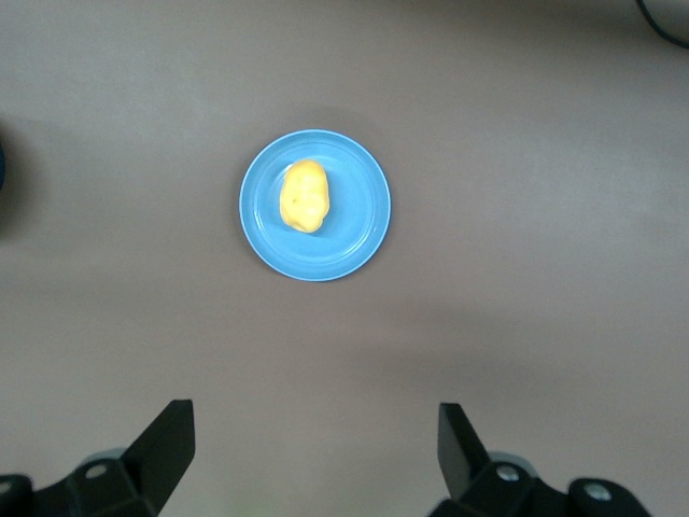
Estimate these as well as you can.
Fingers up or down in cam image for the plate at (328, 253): up
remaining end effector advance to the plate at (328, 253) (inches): 16.2
